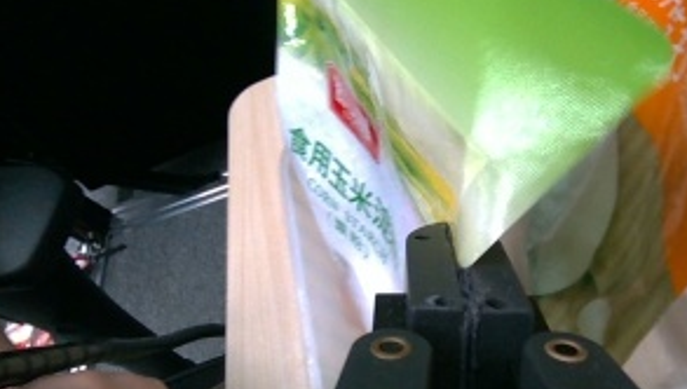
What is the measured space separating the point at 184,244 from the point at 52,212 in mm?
951

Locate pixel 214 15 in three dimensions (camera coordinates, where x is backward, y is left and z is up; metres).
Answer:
(-0.903, 0.213, 0.300)

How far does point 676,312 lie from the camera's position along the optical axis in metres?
0.200

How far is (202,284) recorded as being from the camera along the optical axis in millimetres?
1178

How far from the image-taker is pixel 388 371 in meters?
0.064

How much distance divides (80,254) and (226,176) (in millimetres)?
400

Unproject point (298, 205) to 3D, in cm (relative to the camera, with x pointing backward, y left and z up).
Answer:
(-20.7, 1.7, -0.4)

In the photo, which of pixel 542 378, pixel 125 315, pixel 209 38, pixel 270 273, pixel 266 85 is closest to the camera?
pixel 542 378

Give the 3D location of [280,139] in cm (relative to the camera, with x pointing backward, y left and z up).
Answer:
(-36.5, 4.3, 3.8)

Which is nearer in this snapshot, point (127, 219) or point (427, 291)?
point (427, 291)

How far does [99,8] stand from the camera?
0.883 metres

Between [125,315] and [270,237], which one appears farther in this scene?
[125,315]

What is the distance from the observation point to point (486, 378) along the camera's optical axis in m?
0.074

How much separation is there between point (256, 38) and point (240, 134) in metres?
0.613

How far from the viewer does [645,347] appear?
0.201 m

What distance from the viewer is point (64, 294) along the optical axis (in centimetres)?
42.4

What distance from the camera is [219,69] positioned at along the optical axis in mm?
995

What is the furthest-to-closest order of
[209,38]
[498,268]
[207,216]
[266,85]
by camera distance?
[207,216]
[209,38]
[266,85]
[498,268]

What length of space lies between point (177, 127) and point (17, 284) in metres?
0.821

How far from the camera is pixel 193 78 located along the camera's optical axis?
39.83 inches

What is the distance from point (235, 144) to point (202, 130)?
31.06 inches

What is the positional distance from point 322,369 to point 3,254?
257 millimetres

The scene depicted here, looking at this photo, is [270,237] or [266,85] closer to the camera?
[270,237]
